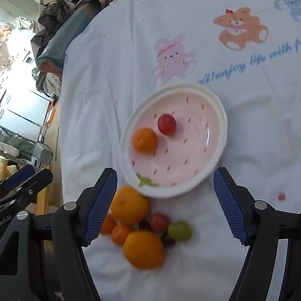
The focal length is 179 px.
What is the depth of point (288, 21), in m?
0.239
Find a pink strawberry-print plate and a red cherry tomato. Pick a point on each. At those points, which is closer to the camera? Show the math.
Pink strawberry-print plate: at (213, 152), depth ≈ 24.0 cm
Red cherry tomato: at (167, 124), depth ≈ 29.5 cm
Compare the depths: 24.0 < 29.5
Answer: pink strawberry-print plate
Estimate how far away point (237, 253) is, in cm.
15.7
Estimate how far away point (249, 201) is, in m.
0.078
